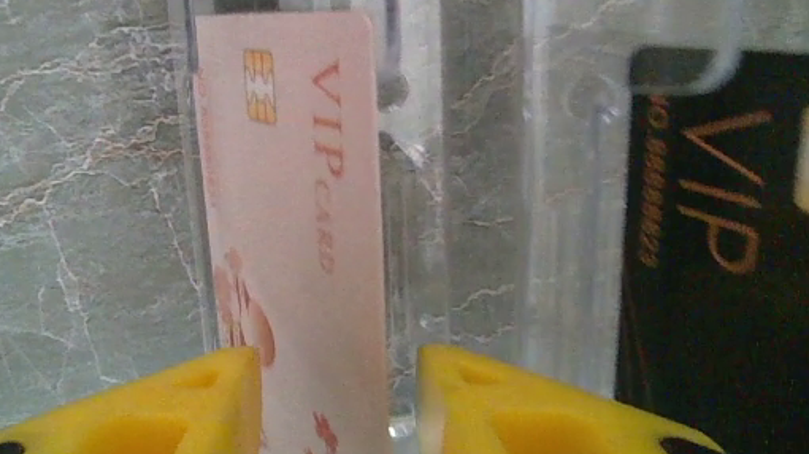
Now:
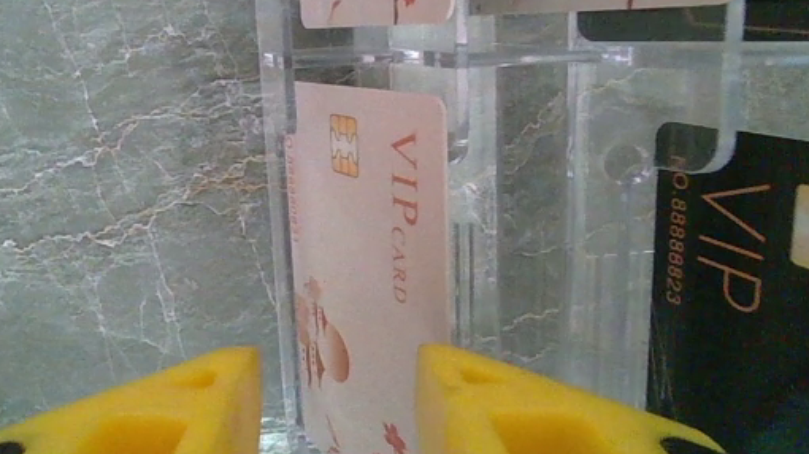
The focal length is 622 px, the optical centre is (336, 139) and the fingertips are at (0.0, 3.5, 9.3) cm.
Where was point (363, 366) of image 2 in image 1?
[289, 347]
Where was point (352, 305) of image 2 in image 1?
[276, 277]
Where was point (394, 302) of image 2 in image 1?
[320, 271]
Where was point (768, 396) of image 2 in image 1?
[758, 376]
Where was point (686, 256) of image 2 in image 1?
[664, 209]
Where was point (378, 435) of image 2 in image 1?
[308, 428]
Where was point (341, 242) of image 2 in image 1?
[261, 203]
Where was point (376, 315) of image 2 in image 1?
[302, 287]
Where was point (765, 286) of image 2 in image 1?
[761, 239]
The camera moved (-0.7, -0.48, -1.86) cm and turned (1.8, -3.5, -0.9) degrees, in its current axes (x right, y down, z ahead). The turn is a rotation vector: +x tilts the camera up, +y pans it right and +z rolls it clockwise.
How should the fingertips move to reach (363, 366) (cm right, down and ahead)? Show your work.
Match in image 1: (289, 347)
Lens distortion: small
Without the rotation = (289, 347) rotated by (-1.8, 3.5, 0.9) degrees = (323, 368)
Disparity in x = 323 - 363 = -40 px
Pixels from centre = 323 - 336 = -13 px
Depth = (focal length * move right - pixels from centre * move ahead) / disparity = (622 * (-0.7) - (-13) * (-1.86)) / (-40) = (-435.4 - 24.18) / (-40) = -459.58 / (-40) = 11.5 cm
Right of the camera = (x - centre x) * depth / focal length = (363 - 336) * 11.5 / 622 = 0.5 cm
Down from the camera = (y - centre y) * depth / focal length = (366 - 139) * 11.5 / 622 = 4.2 cm
From the fingertips = (right, down, depth) - fingertips = (0.5, 4.2, 11.5) - (0.0, 3.5, 9.3) = (0.5, 0.7, 2.2) cm
Between the fingers? no
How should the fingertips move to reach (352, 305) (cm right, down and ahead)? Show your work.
Match in image 1: (276, 277)
Lens distortion: small
Without the rotation = (276, 277) rotated by (-1.8, 3.5, 0.9) degrees = (312, 296)
Disparity in x = 312 - 352 = -40 px
Pixels from centre = 312 - 336 = -24 px
Depth = (focal length * move right - pixels from centre * move ahead) / disparity = (622 * (-0.7) - (-24) * (-1.86)) / (-40) = (-435.4 - 44.64) / (-40) = -480.04 / (-40) = 12.0 cm
Right of the camera = (x - centre x) * depth / focal length = (352 - 336) * 12.0 / 622 = 0.3 cm
Down from the camera = (y - centre y) * depth / focal length = (305 - 139) * 12.0 / 622 = 3.2 cm
From the fingertips = (right, down, depth) - fingertips = (0.3, 3.2, 12.0) - (0.0, 3.5, 9.3) = (0.3, -0.3, 2.7) cm
Between the fingers? no
